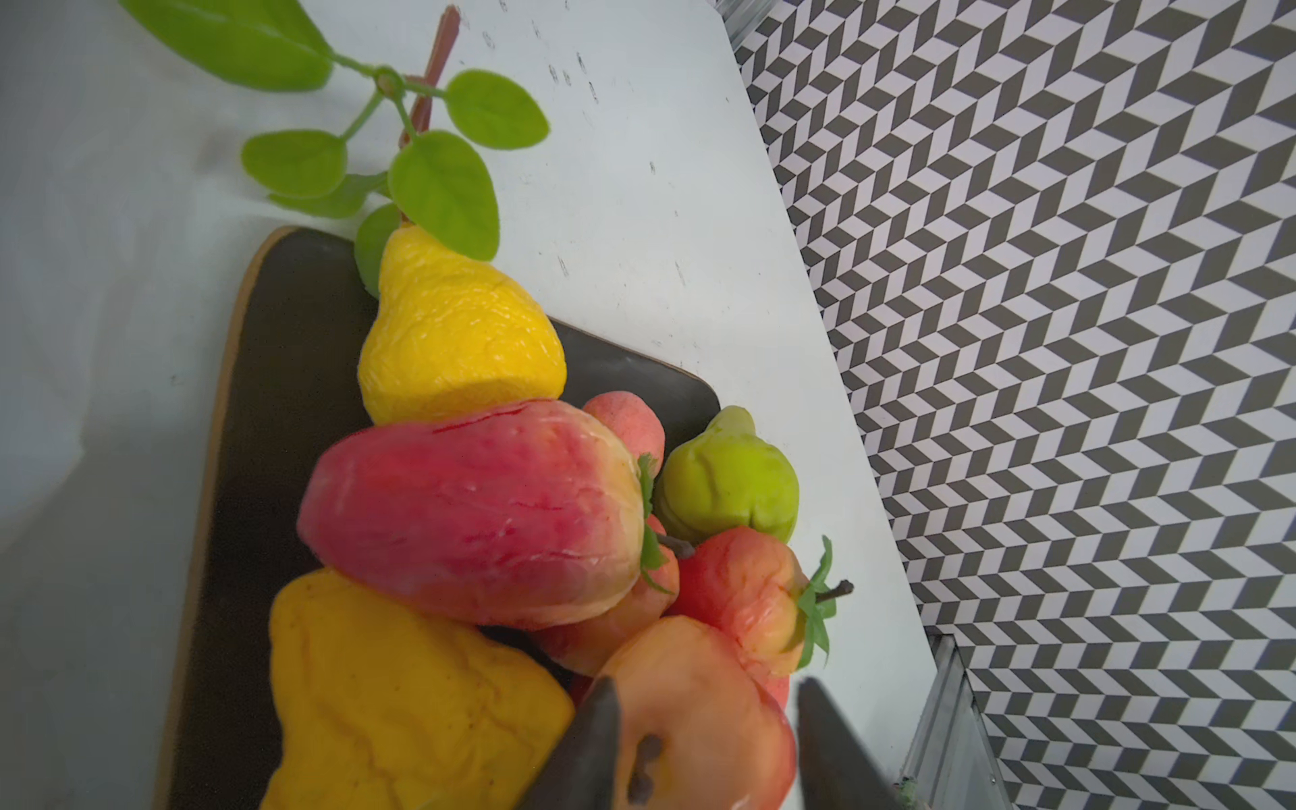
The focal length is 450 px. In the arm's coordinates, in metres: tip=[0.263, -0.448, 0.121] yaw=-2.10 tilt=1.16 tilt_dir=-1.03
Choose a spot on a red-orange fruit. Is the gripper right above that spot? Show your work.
Red-orange fruit: pixel (700, 736)
Spot straight below the gripper: (632, 699)
Offset right in the picture ≈ 0.014 m
Offset up in the picture ≈ -0.007 m
Picture right, in the arm's axes = (cos(yaw), sin(yaw)) = (cos(-2.10), sin(-2.10)) = (-0.505, -0.863)
Picture up, in the arm's axes = (-sin(yaw), cos(yaw)) = (0.863, -0.505)
Move = offset right × picture right + offset up × picture up = 0.014 × (-0.505, -0.863) + (-0.007) × (0.863, -0.505) = (-0.013, -0.009) m
New position = tip + move = (0.263, -0.448) + (-0.013, -0.009) = (0.250, -0.457) m
Length of the move = √((-0.013)² + (-0.009)²) = 0.016 m
Lined up (within 0.02 m)? 0.016 < 0.02, so yes
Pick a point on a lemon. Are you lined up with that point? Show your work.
Lemon: pixel (456, 336)
Spot straight below the gripper: (632, 699)
Offset right in the picture ≈ -0.047 m
Offset up in the picture ≈ 0.083 m
Picture right, in the arm's axes = (cos(yaw), sin(yaw)) = (cos(-2.10), sin(-2.10)) = (-0.505, -0.863)
Picture up, in the arm's axes = (-sin(yaw), cos(yaw)) = (0.863, -0.505)
Move = offset right × picture right + offset up × picture up = -0.047 × (-0.505, -0.863) + 0.083 × (0.863, -0.505) = (0.095, -0.001) m
New position = tip + move = (0.263, -0.448) + (0.095, -0.001) = (0.358, -0.449) m
Length of the move = √(0.095² + (-0.001)²) = 0.095 m
Lined up (within 0.02 m)? 0.095 ≥ 0.02, so no
